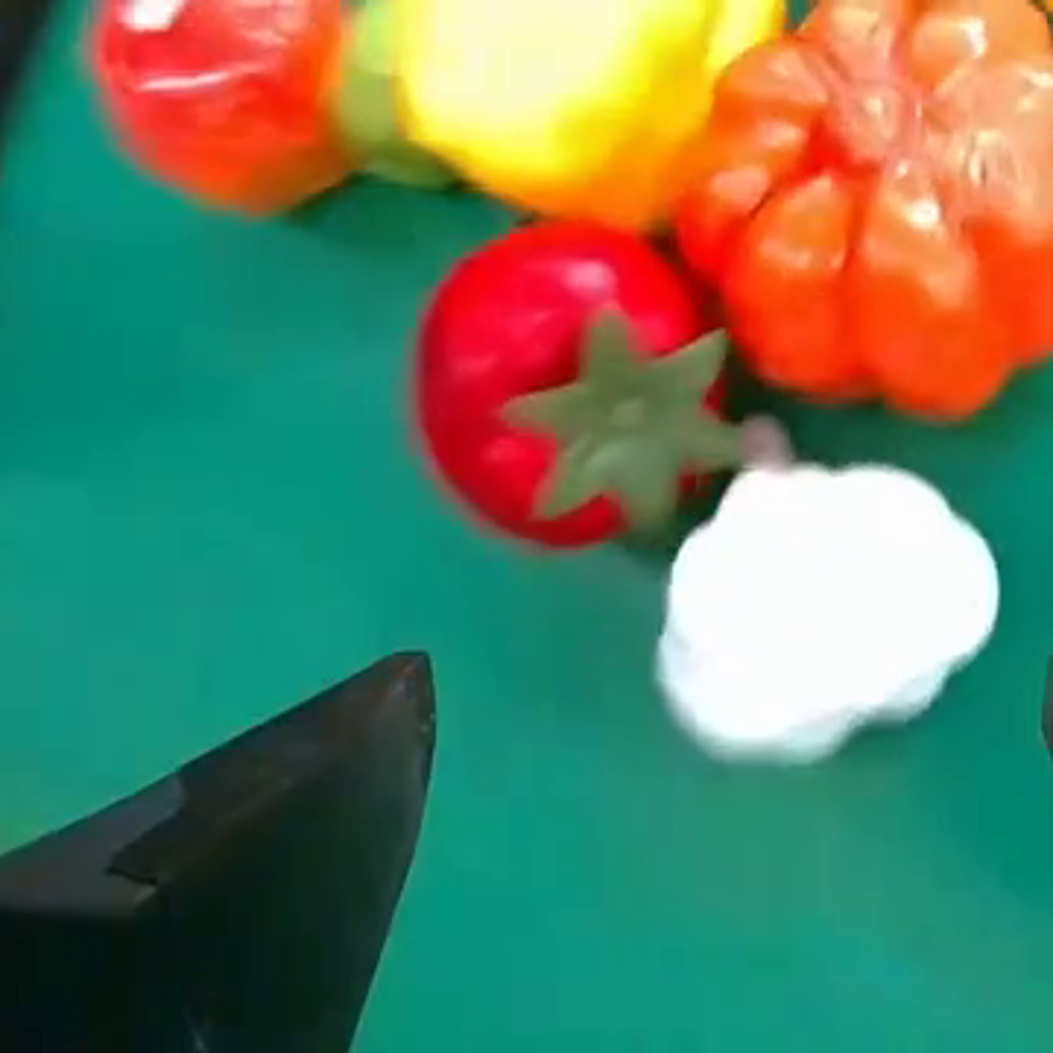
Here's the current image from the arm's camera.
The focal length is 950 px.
the red tomato near (577, 381) distance to camera - 182 millimetres
the white garlic distance to camera - 167 millimetres
the orange-red tomato near (902, 200) distance to camera - 163 millimetres
the red tomato near (577, 381) width across - 64 millimetres
